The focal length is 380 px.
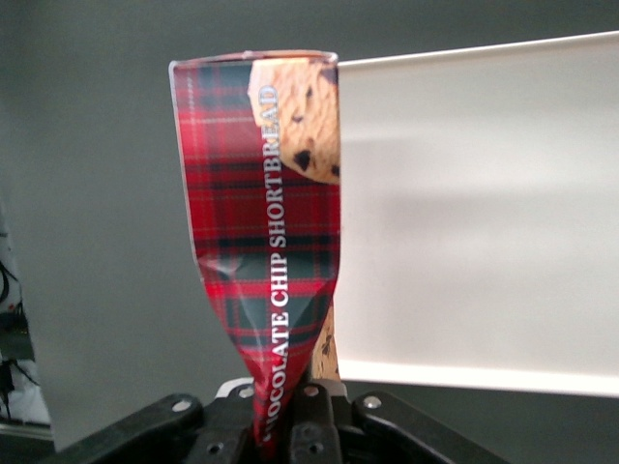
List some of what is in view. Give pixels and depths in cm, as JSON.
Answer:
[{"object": "cream-white tray", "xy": [483, 212], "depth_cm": 27.1}, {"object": "red cookie box", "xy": [261, 232], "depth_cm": 9.4}]

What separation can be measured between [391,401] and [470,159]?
0.688 feet

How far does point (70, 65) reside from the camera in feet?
1.048

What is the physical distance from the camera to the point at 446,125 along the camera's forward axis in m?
0.267

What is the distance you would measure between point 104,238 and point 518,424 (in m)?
0.393

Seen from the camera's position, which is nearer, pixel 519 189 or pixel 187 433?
pixel 187 433

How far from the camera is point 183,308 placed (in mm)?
346

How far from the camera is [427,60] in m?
0.260

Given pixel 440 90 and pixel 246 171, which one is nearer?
pixel 246 171

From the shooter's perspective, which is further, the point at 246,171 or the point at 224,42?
the point at 224,42

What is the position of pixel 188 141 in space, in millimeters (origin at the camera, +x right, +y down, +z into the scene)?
(-30, -23, 91)

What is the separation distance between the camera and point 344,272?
11.94 inches

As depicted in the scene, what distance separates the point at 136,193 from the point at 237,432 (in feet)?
0.962

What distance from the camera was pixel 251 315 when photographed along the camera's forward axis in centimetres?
9.6

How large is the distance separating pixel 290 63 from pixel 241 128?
0.019 metres

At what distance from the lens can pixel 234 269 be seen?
0.096 metres

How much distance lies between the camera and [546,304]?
274mm

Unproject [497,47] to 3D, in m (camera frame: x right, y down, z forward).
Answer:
(0.124, -0.127, 0.249)
